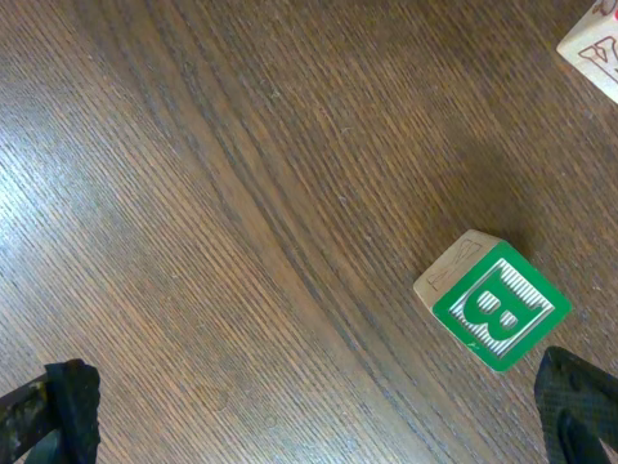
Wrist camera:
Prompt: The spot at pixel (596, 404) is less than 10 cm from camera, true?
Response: Yes.

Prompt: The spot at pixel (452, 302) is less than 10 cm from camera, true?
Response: No.

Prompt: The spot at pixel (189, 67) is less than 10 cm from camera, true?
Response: No.

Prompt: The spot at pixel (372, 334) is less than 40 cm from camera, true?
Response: Yes.

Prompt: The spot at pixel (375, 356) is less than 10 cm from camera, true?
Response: No.

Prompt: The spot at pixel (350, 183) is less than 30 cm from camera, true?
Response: Yes.

